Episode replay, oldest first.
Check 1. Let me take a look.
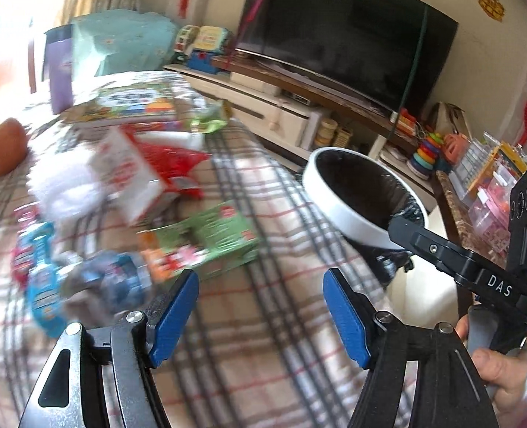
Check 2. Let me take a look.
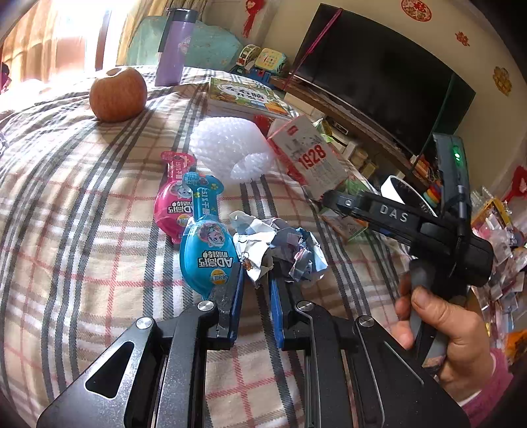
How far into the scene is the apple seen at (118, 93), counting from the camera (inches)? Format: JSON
{"estimate_in": 7.5}
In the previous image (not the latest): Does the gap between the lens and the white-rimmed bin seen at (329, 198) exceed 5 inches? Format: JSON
{"estimate": true}
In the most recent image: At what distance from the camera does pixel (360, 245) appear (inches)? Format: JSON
{"estimate_in": 8.2}
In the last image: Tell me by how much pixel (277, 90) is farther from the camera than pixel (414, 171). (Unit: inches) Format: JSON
{"estimate_in": 15.7}
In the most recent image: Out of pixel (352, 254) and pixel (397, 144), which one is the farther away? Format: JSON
{"estimate": "pixel (397, 144)"}
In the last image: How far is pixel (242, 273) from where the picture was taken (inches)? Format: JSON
{"estimate_in": 4.2}
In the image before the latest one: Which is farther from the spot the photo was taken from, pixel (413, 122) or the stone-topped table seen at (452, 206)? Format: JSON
{"estimate": "pixel (413, 122)"}
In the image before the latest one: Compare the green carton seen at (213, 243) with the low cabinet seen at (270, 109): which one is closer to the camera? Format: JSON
{"estimate": "green carton"}
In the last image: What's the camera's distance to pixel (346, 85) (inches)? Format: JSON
{"estimate_in": 42.1}
